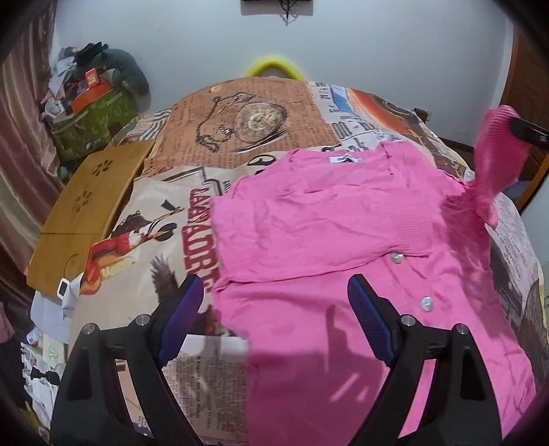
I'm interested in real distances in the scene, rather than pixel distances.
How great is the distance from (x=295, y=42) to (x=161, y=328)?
4.673 ft

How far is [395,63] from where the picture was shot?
965 mm

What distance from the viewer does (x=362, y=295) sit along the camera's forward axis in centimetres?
9.1

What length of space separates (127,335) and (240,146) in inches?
17.38

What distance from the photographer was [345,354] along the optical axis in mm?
135

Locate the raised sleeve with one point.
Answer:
(498, 154)

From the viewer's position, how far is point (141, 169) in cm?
46.8

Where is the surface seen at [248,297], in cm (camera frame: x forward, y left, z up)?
(17.3, 2.3, -6.5)

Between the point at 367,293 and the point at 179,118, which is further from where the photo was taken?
the point at 179,118

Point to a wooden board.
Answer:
[86, 206]

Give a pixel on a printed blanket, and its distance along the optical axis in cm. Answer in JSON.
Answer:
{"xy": [247, 117], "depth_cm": 47.2}

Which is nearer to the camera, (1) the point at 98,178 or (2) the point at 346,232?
(2) the point at 346,232

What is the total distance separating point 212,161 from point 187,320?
37.6cm

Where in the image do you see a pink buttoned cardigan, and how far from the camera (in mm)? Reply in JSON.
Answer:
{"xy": [343, 247], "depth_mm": 195}

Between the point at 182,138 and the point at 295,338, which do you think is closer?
the point at 295,338

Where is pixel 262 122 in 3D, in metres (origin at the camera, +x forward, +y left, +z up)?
(0.457, 0.031, 0.230)

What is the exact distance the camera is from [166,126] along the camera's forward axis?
492 mm

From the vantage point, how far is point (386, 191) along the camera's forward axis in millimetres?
227

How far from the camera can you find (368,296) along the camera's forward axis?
0.09m

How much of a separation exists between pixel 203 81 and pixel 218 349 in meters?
1.46

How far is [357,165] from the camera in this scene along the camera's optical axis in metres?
0.29
